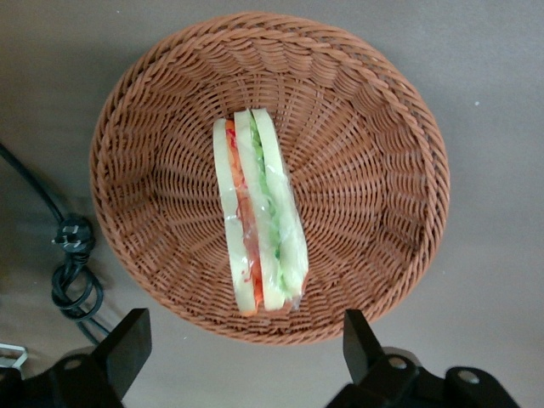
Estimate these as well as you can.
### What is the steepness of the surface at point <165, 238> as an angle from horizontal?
55°.

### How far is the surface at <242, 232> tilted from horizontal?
43°.

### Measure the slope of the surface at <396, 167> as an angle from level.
64°.

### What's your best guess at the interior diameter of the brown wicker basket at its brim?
271 millimetres.

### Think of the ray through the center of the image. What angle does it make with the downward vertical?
26°.

